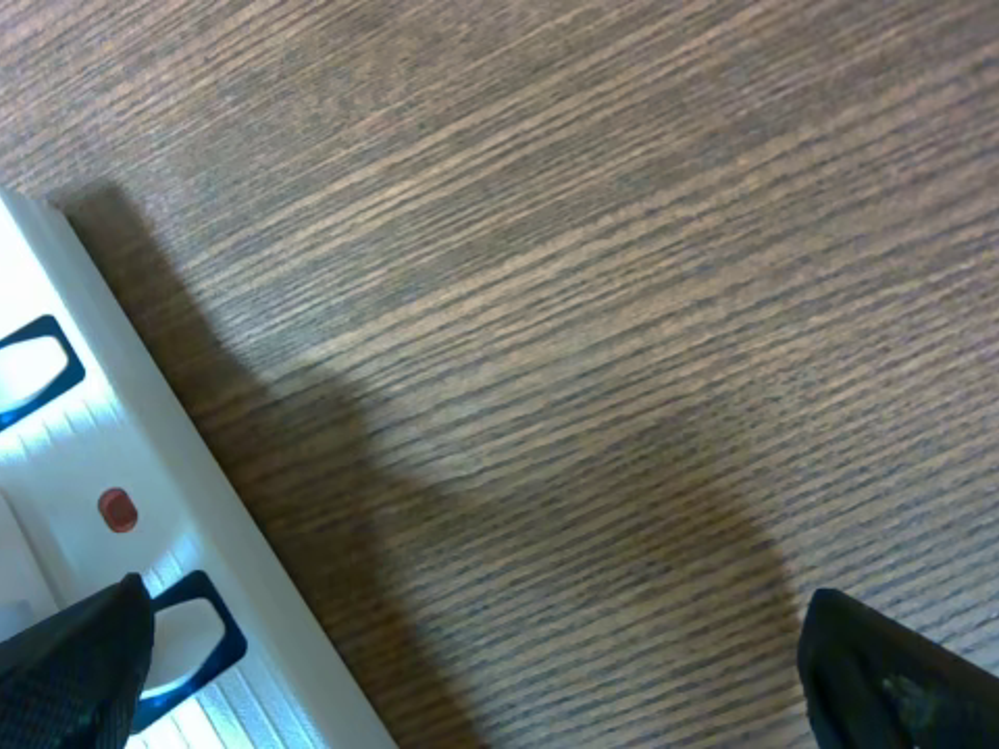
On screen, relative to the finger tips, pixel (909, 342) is higher.
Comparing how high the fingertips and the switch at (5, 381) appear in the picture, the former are lower.
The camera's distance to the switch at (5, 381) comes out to 4.5 inches.
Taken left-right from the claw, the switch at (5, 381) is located 3.2 inches left.
